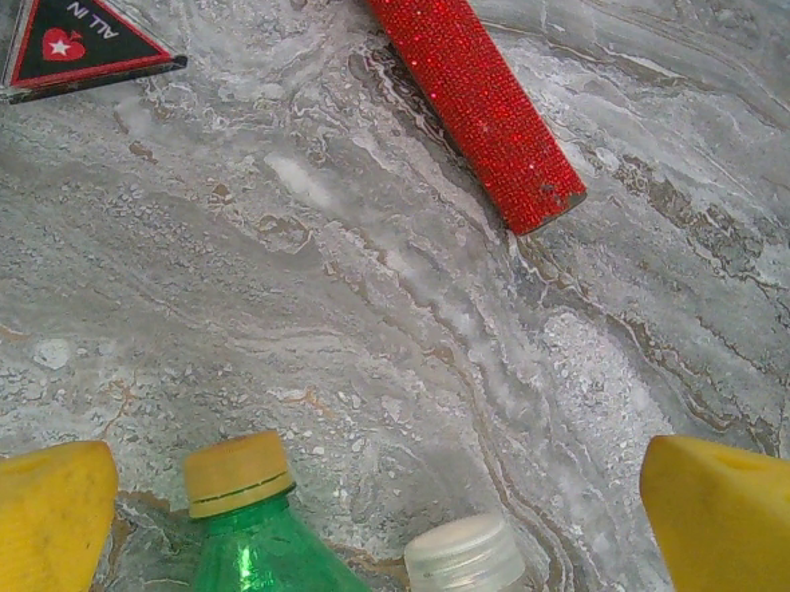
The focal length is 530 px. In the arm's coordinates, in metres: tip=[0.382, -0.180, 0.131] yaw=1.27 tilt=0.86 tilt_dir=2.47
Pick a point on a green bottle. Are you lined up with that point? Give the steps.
Green bottle: at (248, 539)
Spot straight below the gripper: (281, 463)
Gap right in the image ≈ -0.008 m
Gap up in the image ≈ -0.020 m
Image right, in the arm's axes = (cos(yaw), sin(yaw)) = (cos(1.27), sin(1.27)) = (0.296, 0.955)
Image up, in the arm's axes = (-sin(yaw), cos(yaw)) = (-0.955, 0.296)
Move = gap right × image right + gap up × image up = -0.008 × (0.296, 0.955) + (-0.020) × (-0.955, 0.296) = (0.017, -0.014) m
Goal = tip + move = (0.382, -0.180) + (0.017, -0.014) = (0.399, -0.194) m
Length of the move = √(0.017² + (-0.014)²) = 0.022 m
Lined up (within 0.02 m)? 0.022 ≥ 0.02, so no
